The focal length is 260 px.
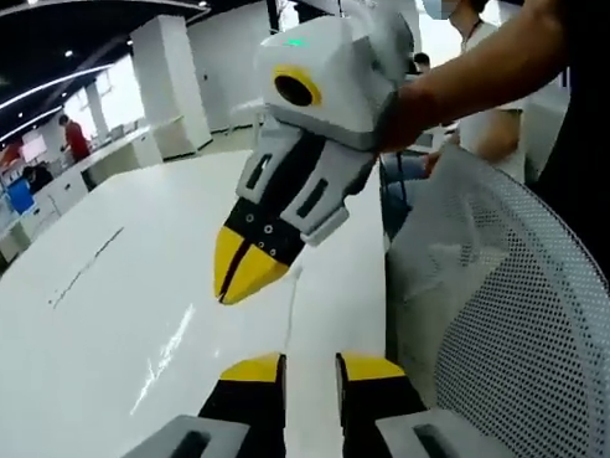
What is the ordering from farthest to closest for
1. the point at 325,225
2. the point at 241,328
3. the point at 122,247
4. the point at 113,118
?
the point at 113,118, the point at 122,247, the point at 241,328, the point at 325,225

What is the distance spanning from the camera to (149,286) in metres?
0.352

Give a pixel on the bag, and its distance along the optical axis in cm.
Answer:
(290, 318), 28.0 cm

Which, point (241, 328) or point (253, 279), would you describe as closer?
point (253, 279)

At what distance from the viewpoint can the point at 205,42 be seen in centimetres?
378.1

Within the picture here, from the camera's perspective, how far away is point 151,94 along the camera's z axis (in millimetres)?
3343

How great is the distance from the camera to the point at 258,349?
0.251 metres

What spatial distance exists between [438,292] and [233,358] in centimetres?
21.9

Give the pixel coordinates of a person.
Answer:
(480, 45)

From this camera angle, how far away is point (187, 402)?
0.200 metres

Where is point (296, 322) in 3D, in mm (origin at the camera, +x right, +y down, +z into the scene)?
(-9, 102, 275)

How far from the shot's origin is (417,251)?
28.5cm

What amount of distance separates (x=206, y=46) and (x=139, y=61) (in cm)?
137.6

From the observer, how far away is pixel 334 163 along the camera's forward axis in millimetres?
154

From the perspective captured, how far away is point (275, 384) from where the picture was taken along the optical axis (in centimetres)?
8.1

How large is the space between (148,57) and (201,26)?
1374mm

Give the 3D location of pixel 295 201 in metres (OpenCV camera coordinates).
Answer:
(-0.006, -0.016, 0.157)

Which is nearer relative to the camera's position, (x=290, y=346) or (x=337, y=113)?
(x=337, y=113)

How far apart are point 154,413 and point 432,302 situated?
310mm
